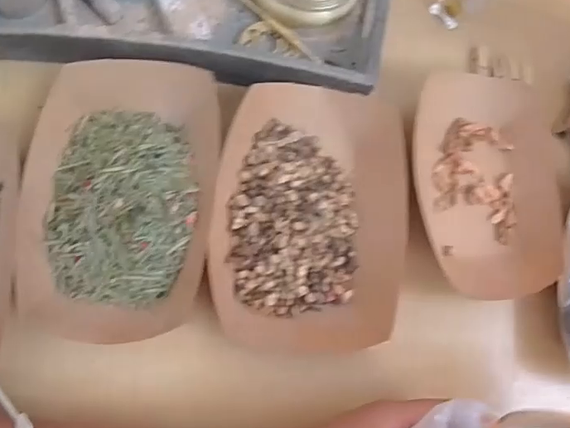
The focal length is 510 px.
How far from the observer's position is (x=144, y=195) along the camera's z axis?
0.289 m

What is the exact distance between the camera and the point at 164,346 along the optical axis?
28.2 cm

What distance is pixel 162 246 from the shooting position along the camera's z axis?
0.969 feet

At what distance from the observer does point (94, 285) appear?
0.292 meters

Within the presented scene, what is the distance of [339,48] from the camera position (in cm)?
36.1

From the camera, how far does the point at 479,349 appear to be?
0.349 meters

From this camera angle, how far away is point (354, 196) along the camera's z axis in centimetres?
34.1
